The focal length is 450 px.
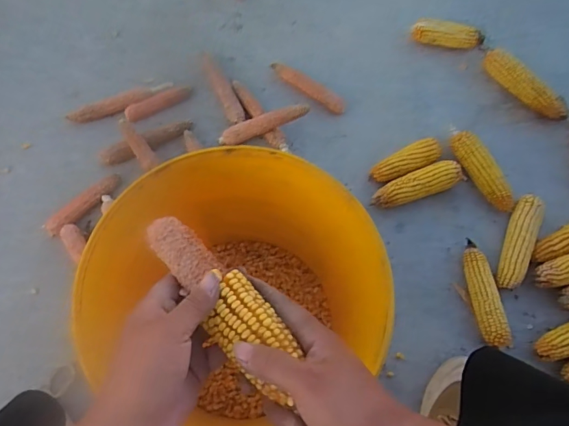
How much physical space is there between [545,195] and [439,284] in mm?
281

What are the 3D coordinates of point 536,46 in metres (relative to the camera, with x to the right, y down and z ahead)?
(0.550, -0.365, 0.974)

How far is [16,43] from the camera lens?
893 mm

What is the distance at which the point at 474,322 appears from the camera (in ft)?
2.375

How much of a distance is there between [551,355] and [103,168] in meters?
0.807

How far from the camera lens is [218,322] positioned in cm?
31.3

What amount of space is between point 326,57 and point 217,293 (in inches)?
28.86

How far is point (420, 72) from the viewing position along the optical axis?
3.011 feet

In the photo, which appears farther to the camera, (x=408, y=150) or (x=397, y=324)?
(x=408, y=150)

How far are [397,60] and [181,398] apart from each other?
834 millimetres

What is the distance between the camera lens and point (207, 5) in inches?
37.85

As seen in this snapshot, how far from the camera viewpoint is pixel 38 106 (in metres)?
0.847

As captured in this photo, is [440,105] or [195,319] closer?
[195,319]

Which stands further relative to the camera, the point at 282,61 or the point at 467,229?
the point at 282,61

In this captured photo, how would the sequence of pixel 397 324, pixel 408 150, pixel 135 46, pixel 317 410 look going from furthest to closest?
pixel 135 46, pixel 408 150, pixel 397 324, pixel 317 410

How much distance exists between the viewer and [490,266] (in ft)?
2.501

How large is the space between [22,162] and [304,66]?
1.855ft

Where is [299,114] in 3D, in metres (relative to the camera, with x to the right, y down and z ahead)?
(0.027, -0.181, 0.814)

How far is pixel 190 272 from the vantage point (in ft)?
1.101

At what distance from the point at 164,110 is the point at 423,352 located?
63.9 cm

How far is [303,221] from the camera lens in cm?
58.4

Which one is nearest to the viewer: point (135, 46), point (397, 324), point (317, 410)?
point (317, 410)

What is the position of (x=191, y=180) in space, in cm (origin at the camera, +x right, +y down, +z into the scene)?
(-10.2, -3.6, 49.1)
